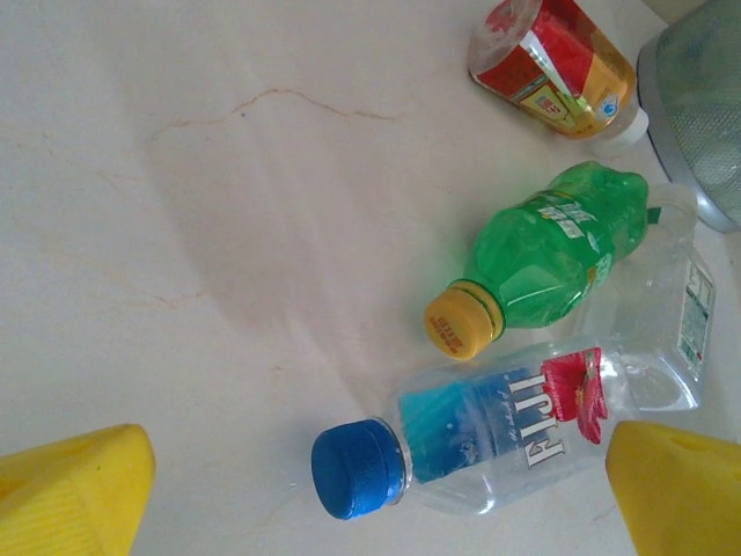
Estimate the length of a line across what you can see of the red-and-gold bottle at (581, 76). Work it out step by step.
Actual size ≈ 13.0 cm
Edge pixels: (486, 18), (646, 116)
Apparent size = √((646 - 486)² + (116 - 18)²) = 188 px
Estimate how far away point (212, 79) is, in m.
0.197
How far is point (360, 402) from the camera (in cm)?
19.9
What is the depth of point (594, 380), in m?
0.210
